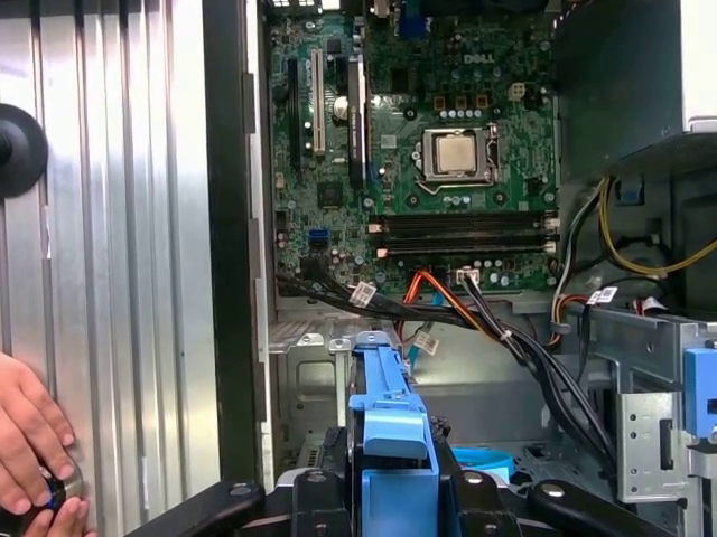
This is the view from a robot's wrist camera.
Q1. Work out how far point (104, 158) is from the camera's viewpoint. Use centimetres.
A1. 40 centimeters

Q2. I'd like the distance from the camera to point (520, 69). Use centimetres.
A2. 38 centimeters

Q3. Is point (233, 271) at less than 35 centimeters from the camera?
A3. yes

Q4. camera to point (408, 226) distance pls
Use centimetres.
A4. 38 centimeters

Q5. What's the depth to point (520, 252) (centimetres)?
A5. 38 centimeters

Q6. what's the real distance point (520, 252) to point (520, 69)
Use centimetres.
A6. 16 centimeters

Q7. What's the camera's distance to point (132, 458) (centimetres)?
A7. 40 centimeters

